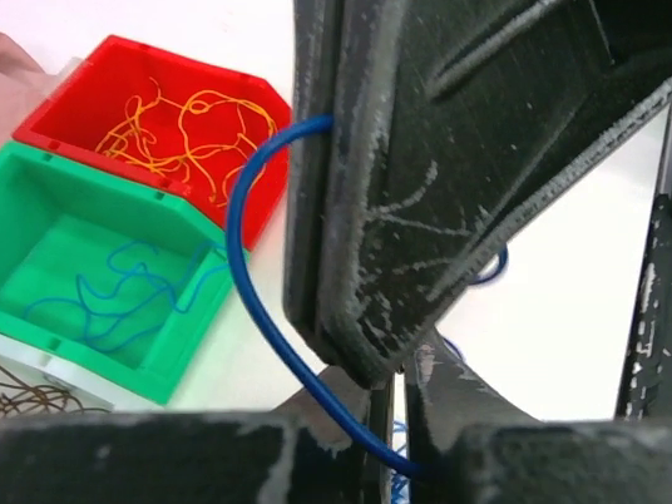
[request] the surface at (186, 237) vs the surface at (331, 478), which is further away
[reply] surface at (186, 237)
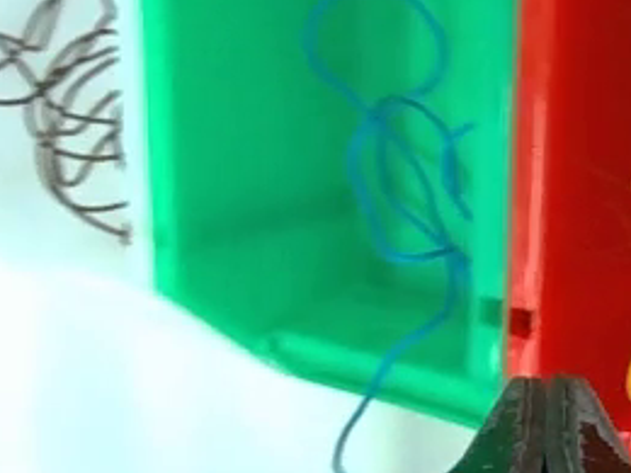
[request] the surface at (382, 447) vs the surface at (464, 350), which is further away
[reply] surface at (382, 447)
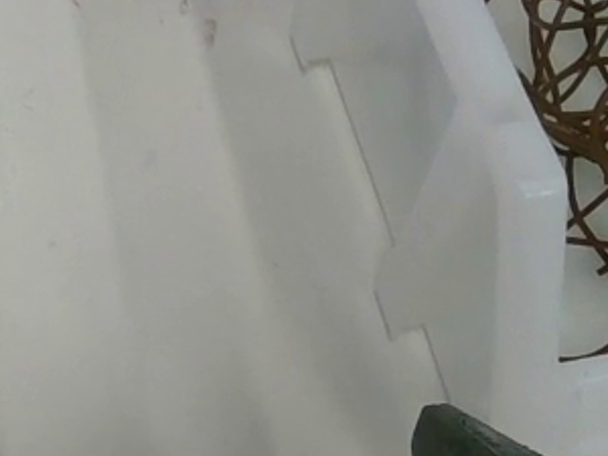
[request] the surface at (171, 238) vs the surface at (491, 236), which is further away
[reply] surface at (171, 238)
